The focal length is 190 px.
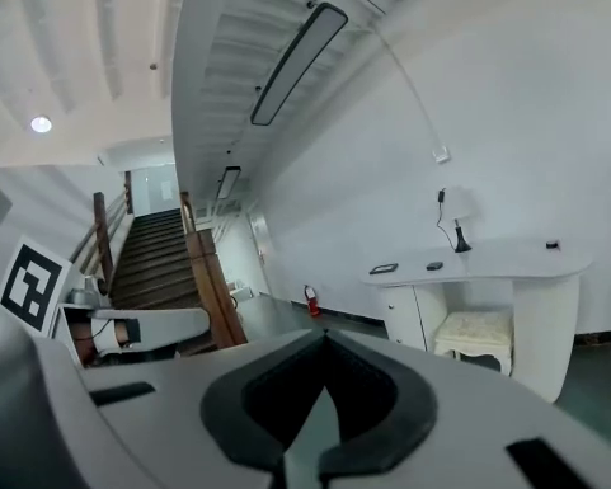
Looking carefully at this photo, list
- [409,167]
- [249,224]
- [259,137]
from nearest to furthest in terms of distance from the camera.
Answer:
1. [409,167]
2. [259,137]
3. [249,224]

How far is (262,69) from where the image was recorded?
4.475ft

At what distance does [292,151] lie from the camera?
2.342m

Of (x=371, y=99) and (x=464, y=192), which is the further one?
(x=371, y=99)

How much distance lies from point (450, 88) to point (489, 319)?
1.372 metres

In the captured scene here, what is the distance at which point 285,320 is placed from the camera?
289.5 centimetres

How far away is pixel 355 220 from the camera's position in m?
1.764

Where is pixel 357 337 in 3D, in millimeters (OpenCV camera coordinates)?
(28, 53, 100)

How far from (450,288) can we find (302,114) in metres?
2.303

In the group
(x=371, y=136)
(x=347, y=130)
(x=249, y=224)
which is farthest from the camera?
(x=249, y=224)

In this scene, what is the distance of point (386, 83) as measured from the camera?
110.0 centimetres

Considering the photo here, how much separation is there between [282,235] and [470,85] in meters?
2.904

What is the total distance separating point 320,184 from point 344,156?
0.465m

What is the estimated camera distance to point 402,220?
134.6cm

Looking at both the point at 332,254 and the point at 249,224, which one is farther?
the point at 249,224

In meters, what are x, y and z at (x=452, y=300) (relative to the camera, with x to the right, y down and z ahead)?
(1.052, 0.419, 1.126)

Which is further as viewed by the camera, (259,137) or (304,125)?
(259,137)

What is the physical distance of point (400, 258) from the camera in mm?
1255

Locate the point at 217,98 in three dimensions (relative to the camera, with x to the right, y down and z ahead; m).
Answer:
(-0.905, -1.420, 1.562)

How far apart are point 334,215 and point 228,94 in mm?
1646

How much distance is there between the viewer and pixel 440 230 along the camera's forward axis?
1.110 m

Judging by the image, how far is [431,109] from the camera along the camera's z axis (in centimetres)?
92.4

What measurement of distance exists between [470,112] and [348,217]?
130.9 cm
